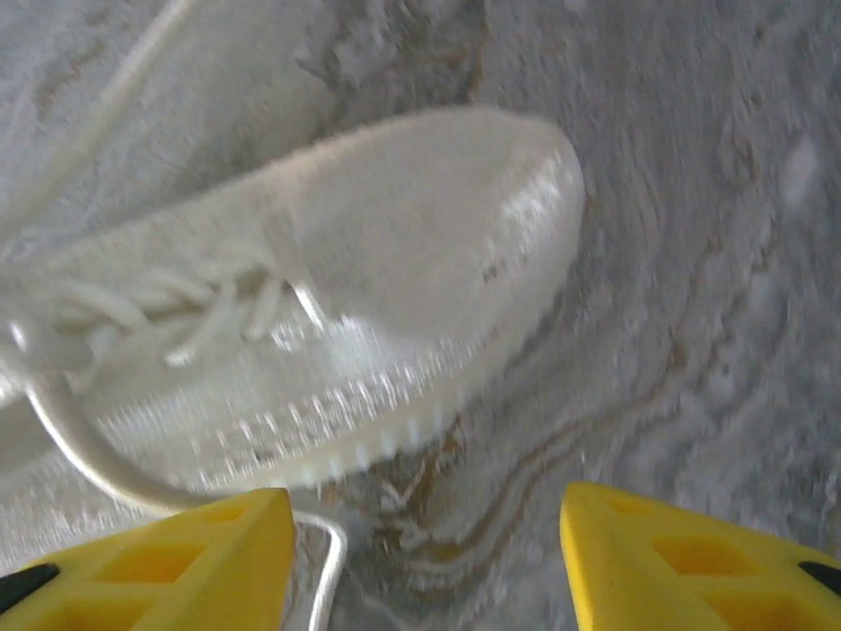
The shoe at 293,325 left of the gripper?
yes
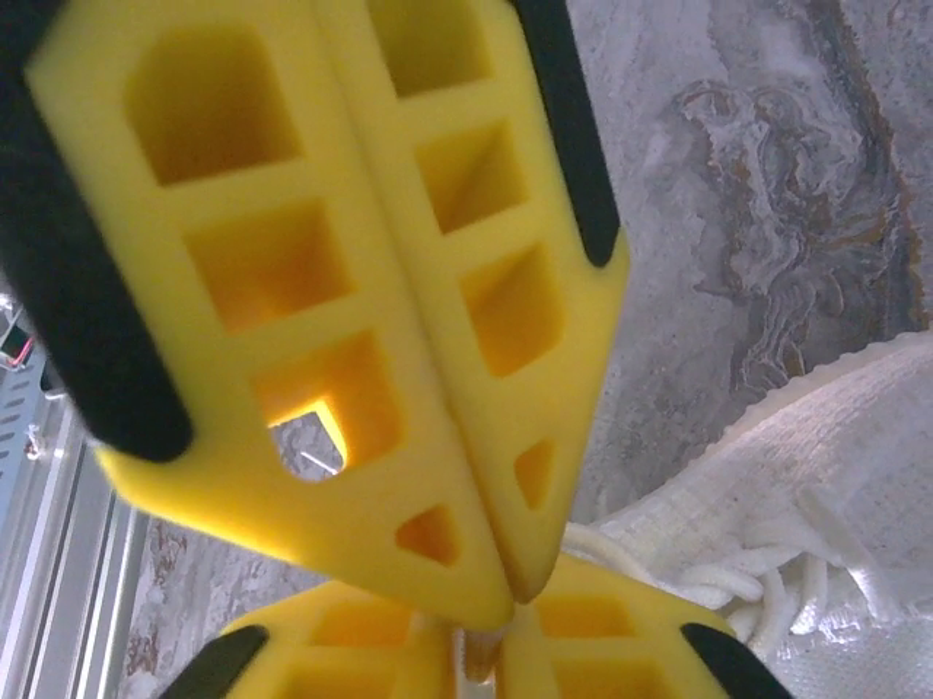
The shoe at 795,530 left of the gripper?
no
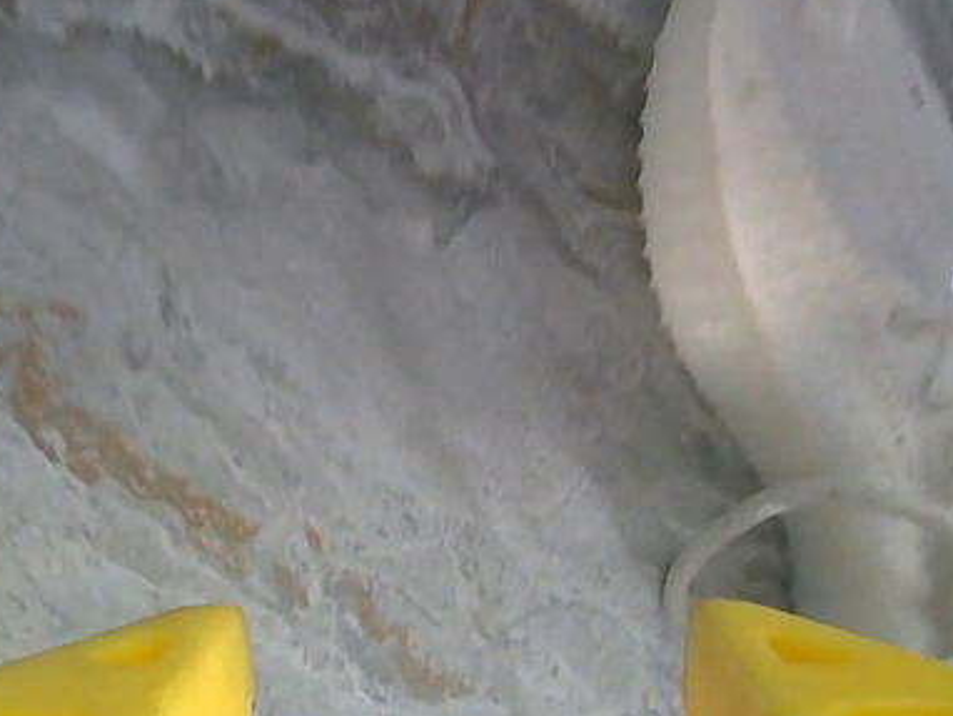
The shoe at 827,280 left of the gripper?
no
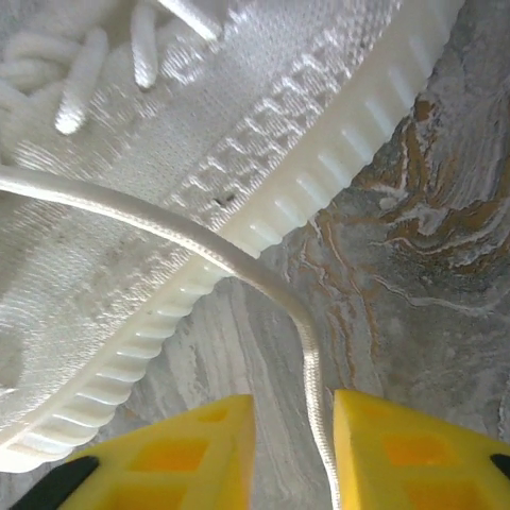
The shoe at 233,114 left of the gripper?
yes
